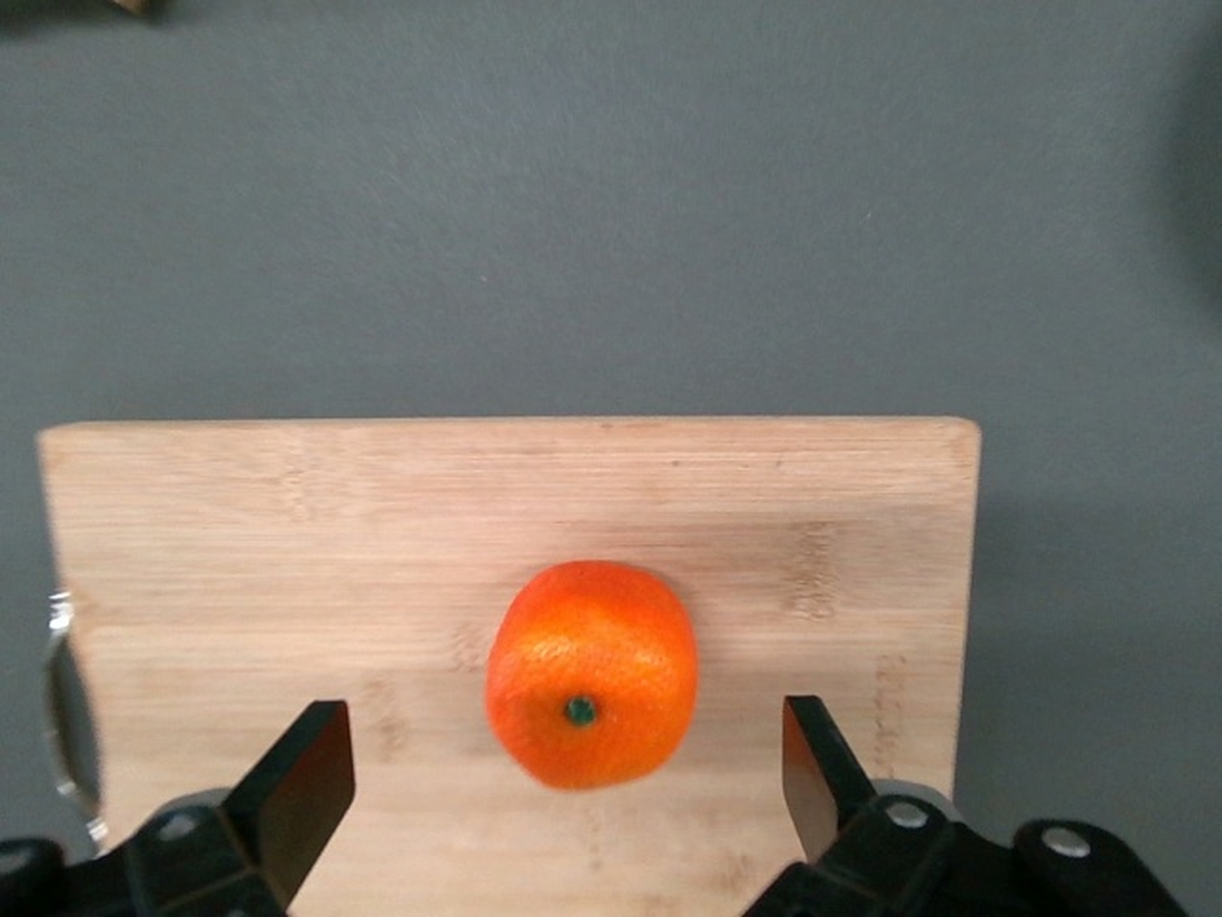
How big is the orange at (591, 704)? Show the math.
Actual span ≈ 7.1 cm
Edges: (591, 560), (591, 788)
Apparent span = 788 - 560 = 228 px
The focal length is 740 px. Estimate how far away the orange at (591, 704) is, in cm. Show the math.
Distance from the camera = focal length * actual span / apparent span = 740 * 7.1 / 228 = 23.0 cm
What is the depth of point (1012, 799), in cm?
29.2
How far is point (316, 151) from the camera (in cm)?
25.5
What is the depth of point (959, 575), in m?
0.26
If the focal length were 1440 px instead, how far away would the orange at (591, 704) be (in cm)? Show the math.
Distance from the camera = focal length * actual span / apparent span = 1440 * 7.1 / 228 = 44.8 cm
